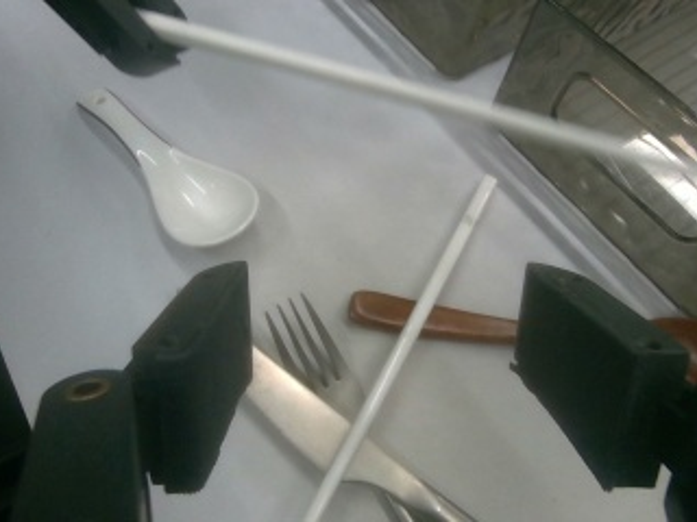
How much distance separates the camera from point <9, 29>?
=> roughly 273 mm
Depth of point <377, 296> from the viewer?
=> roughly 207 mm
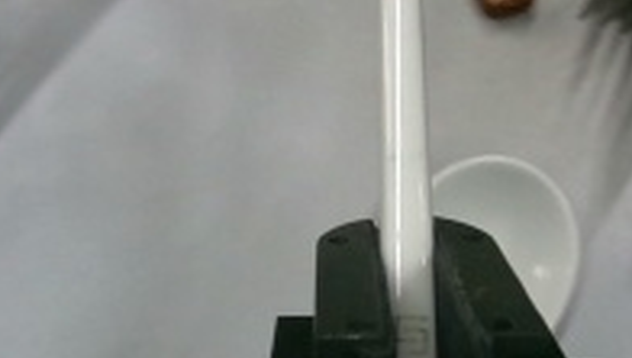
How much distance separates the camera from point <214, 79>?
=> roughly 202 mm
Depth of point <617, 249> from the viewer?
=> roughly 175 mm
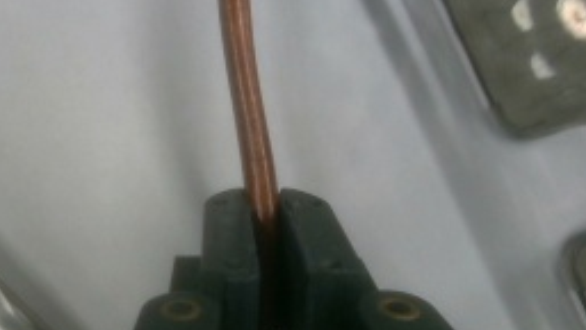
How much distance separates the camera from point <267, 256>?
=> roughly 89 mm
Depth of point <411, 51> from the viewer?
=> roughly 157 mm
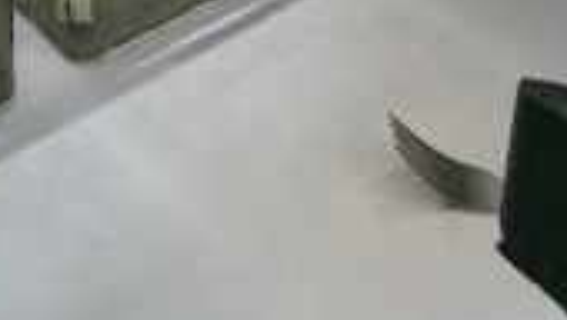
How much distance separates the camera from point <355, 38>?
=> roughly 356 mm
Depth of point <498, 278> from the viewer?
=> roughly 287 mm
